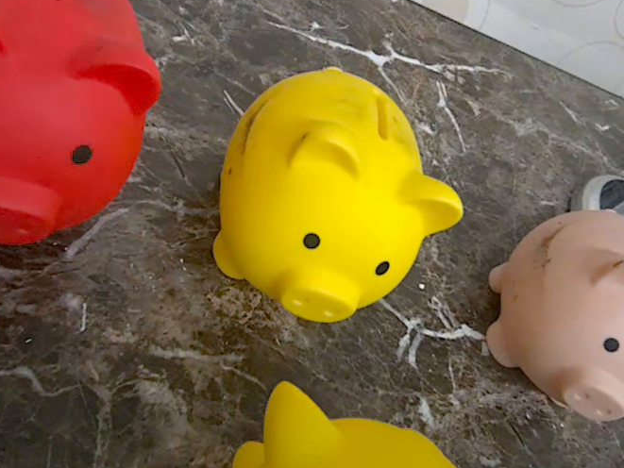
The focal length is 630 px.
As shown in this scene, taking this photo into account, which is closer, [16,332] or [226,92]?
[16,332]

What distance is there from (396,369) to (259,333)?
0.087 metres

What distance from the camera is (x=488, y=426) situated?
0.384 meters

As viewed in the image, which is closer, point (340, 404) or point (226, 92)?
point (340, 404)

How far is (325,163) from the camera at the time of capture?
0.268 metres

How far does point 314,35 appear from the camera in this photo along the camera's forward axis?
0.478 metres

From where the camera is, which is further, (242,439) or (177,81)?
(177,81)

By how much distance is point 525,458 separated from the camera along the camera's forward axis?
15.31 inches

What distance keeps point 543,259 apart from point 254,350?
0.183m

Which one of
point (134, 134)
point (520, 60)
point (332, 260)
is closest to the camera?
point (134, 134)

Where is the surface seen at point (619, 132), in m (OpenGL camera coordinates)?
(0.330, 0.104, -0.694)

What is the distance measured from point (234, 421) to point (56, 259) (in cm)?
10.8

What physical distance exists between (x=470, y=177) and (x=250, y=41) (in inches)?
7.78

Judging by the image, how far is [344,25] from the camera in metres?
0.506

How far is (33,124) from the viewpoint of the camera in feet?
0.693

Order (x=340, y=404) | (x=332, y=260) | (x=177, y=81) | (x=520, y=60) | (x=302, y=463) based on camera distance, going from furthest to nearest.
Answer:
(x=520, y=60)
(x=177, y=81)
(x=340, y=404)
(x=332, y=260)
(x=302, y=463)

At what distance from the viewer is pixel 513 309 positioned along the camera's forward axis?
1.307 feet

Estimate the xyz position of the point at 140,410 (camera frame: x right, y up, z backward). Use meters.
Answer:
(-0.075, -0.071, -0.276)

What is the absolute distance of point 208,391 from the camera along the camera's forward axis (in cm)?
29.7

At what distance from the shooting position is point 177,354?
0.298 meters

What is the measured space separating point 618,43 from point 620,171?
6.77 inches

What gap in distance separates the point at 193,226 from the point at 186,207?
12 millimetres

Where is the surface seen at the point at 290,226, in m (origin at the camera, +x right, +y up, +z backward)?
(-0.010, 0.003, -0.273)
